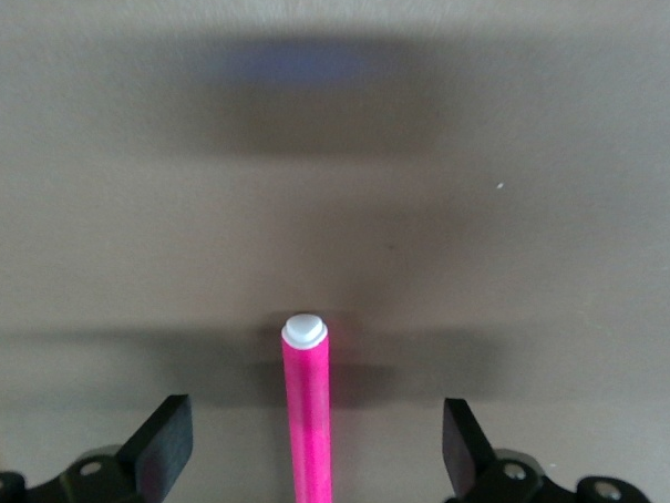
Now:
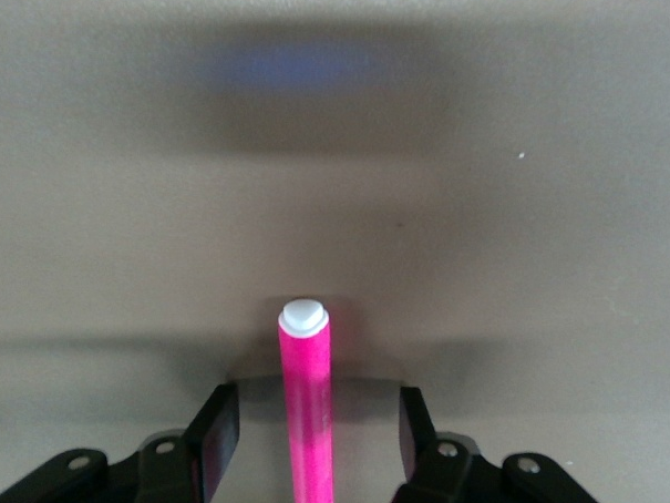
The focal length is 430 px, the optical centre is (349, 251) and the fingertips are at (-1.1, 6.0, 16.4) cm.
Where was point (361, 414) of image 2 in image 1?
[360, 407]
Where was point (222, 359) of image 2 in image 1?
[219, 351]
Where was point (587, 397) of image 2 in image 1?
[586, 387]
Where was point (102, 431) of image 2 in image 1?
[94, 420]
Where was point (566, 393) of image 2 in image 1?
[563, 384]
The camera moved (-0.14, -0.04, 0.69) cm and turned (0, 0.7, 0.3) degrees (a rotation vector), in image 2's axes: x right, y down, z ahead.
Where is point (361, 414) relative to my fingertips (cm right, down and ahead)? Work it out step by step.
In image 1: (360, 407)
Lens distortion: small
With the camera's turn undone = (360, 407) rotated by (0, -0.7, -0.3) degrees = (356, 407)
Disparity in y = 407 − 414 = -7 px, too small to triangulate
Estimated depth ≈ 15.9 cm
Right of the camera = (x − centre x) × depth ÷ focal length = (361 − 349) × 15.9 ÷ 430 = 0.4 cm
Down from the camera = (y − centre y) × depth ÷ focal length = (414 − 251) × 15.9 ÷ 430 = 6.0 cm
From the fingertips = (right, down, depth) − fingertips = (0.4, 6.0, 15.9) − (-1.1, 6.0, 16.4) = (1.5, 0.0, -0.5) cm
Between the fingers? yes
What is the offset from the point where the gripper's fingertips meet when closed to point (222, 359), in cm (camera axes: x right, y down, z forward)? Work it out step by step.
In image 1: (219, 351)
Lens distortion: small
With the camera's turn undone = (219, 351) rotated by (0, -0.7, -0.3) degrees = (214, 352)
Disparity in x = 214 − 222 = -8 px, too small to triangulate
Estimated depth ≈ 14.7 cm
Right of the camera = (x − centre x) × depth ÷ focal length = (222 − 349) × 14.7 ÷ 430 = -4.3 cm
Down from the camera = (y − centre y) × depth ÷ focal length = (359 − 251) × 14.7 ÷ 430 = 3.7 cm
From the fingertips = (right, down, depth) − fingertips = (-4.3, 3.7, 14.7) − (-1.1, 6.0, 16.4) = (-3.2, -2.3, -1.7) cm
Between the fingers? no
